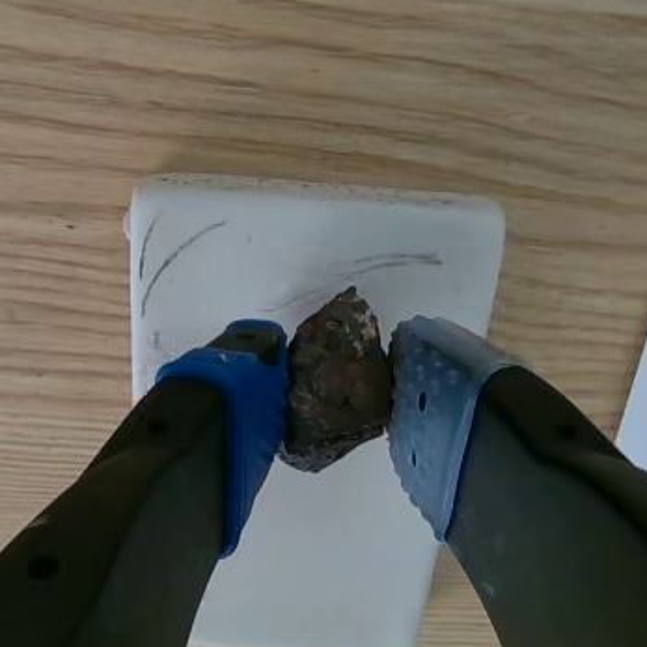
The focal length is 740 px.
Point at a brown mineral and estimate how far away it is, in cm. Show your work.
Position in the image: (336, 377)
Endpoints: (289, 376), (393, 385)
Span in the image = sqrt((393 - 289)^2 + (385 - 376)^2) = 104 px
Real span: about 1.9 cm
Depth = focal length * real span / span in the image = 740 * 1.9 / 104 = 13.5 cm
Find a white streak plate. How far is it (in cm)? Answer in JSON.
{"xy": [284, 241], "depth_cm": 11.9}
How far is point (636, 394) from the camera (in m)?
0.143
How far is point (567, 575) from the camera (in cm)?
9.0
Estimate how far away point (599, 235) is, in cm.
13.0
